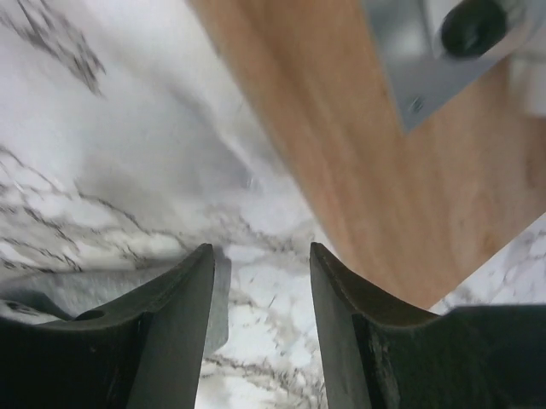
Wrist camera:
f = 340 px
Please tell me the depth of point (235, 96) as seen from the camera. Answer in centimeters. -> 16
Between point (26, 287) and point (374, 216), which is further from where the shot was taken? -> point (374, 216)
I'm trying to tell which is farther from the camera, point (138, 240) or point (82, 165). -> point (138, 240)
